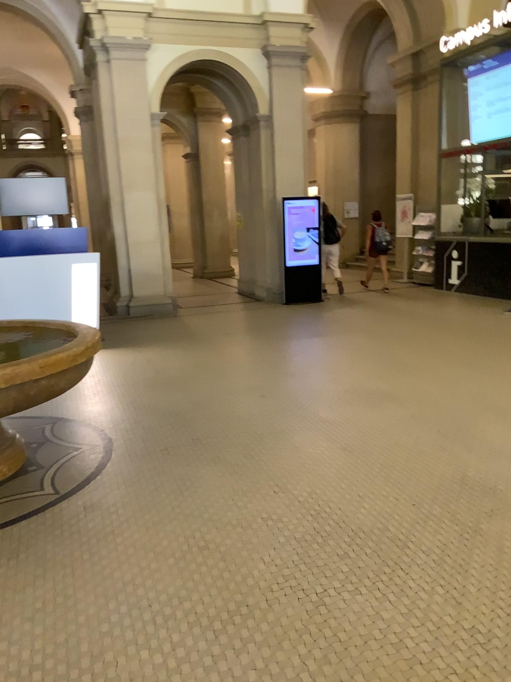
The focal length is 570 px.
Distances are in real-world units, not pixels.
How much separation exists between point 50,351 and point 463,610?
2313mm

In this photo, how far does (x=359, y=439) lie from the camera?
3.76 metres

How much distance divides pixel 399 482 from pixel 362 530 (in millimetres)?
561

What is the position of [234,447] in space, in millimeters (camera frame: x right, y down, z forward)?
(-146, 708, 3717)

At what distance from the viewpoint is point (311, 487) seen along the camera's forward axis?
312cm

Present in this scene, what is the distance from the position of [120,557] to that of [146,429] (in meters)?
1.59

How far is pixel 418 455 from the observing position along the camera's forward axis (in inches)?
137

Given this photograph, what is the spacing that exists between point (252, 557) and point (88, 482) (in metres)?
1.27

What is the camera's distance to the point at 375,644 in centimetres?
197

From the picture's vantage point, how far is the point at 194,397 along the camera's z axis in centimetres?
475

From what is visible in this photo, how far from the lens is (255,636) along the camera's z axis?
203 cm

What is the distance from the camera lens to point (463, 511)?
281 centimetres

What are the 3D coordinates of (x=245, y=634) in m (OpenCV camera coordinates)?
(-0.04, 1.06, 2.05)

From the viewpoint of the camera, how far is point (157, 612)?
7.17 ft

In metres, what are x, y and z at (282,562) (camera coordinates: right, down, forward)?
(0.11, 0.96, 2.45)

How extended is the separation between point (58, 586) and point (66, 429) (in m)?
1.87

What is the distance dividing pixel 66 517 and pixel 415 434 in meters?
2.24

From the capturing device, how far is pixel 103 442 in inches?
152
